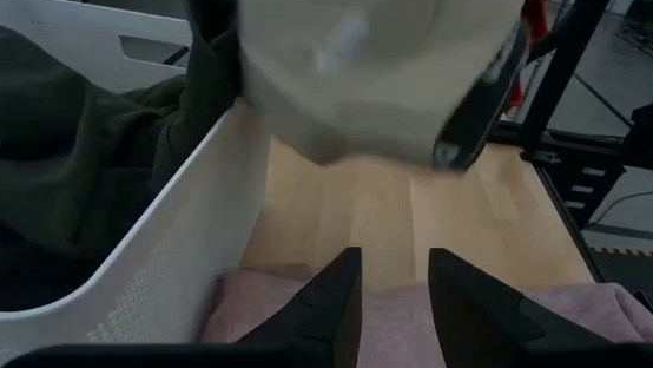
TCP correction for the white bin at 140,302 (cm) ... 12 left, then 6 down
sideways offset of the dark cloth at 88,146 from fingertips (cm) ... 21 left
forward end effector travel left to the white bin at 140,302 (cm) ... 7
